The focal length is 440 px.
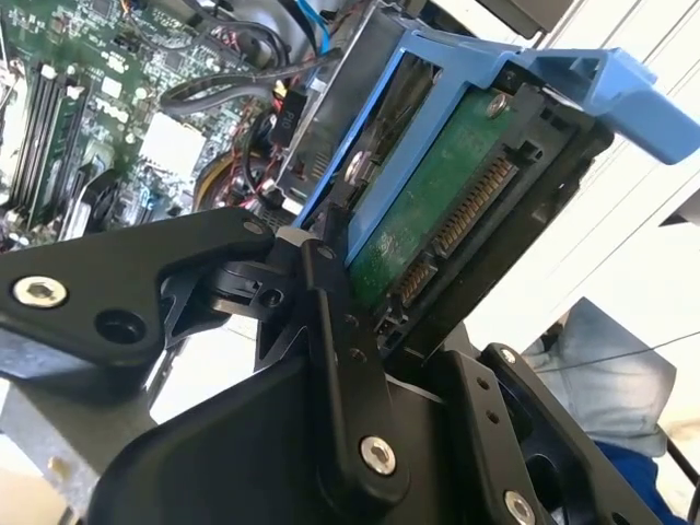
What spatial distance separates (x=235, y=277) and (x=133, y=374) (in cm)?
4.0

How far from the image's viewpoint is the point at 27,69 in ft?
1.11

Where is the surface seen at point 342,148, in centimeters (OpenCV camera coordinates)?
(-0.2, -4.9, 19.0)

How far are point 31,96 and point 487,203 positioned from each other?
1.311 ft

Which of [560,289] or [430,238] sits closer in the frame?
[430,238]

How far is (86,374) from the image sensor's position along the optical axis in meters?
0.06

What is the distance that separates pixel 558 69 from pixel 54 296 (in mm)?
100

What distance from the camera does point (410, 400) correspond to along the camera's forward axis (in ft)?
0.31

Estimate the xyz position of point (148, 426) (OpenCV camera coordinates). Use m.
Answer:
(-0.031, 0.025, 0.066)

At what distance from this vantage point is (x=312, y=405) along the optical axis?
7.5 cm

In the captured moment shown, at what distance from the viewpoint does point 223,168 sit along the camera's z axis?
1.060 feet

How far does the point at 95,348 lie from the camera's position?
6.2 centimetres

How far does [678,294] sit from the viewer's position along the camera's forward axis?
0.61 meters

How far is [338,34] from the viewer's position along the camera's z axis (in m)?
0.26

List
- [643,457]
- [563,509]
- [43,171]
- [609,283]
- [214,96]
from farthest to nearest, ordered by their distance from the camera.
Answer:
[643,457], [609,283], [43,171], [214,96], [563,509]

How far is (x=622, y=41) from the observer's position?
352 millimetres

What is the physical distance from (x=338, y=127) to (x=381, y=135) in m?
0.08

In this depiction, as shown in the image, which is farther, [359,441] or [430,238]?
[430,238]

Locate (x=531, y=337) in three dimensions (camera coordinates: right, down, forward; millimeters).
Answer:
(218, 92, 515)

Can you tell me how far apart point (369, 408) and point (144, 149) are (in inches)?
14.40

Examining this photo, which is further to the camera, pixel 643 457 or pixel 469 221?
pixel 643 457

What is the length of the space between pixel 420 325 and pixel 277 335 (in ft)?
0.12

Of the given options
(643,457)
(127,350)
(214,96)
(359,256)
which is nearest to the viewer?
(127,350)
